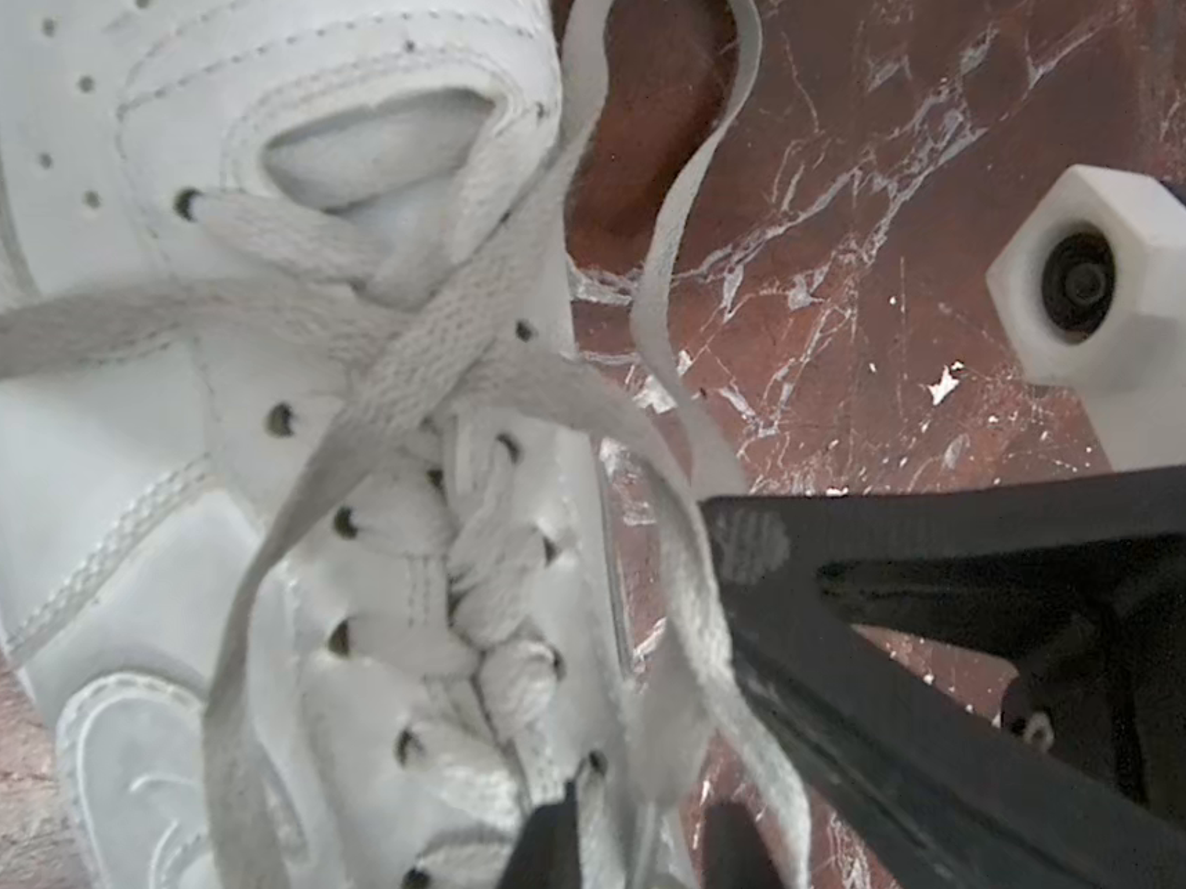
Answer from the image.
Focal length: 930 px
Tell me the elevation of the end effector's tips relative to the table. about 11.4 cm
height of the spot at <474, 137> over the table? about 7.1 cm
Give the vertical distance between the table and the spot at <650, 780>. about 9.6 cm
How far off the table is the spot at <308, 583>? about 7.3 cm
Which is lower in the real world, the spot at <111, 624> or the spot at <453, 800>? the spot at <111, 624>
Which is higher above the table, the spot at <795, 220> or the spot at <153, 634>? the spot at <153, 634>
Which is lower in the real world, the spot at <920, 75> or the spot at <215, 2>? the spot at <920, 75>
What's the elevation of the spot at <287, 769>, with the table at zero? about 7.9 cm
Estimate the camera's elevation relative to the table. about 18.0 cm
